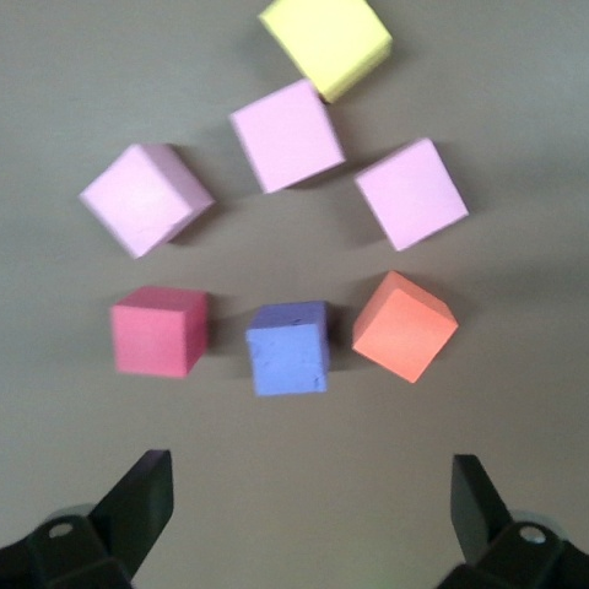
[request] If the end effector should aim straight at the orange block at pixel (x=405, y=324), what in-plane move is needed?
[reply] 6.0 centimeters to the right / 2.4 centimeters up.
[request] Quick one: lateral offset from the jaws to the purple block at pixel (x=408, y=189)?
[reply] 5.8 centimeters to the right.
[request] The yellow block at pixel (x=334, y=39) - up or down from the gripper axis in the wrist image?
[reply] Up.
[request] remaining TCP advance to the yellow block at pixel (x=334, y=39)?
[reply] 17.5 centimeters.
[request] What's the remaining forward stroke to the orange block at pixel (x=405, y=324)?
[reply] 21.7 centimeters.
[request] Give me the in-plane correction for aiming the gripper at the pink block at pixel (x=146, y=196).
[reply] 13.7 centimeters to the left / 12.2 centimeters up.
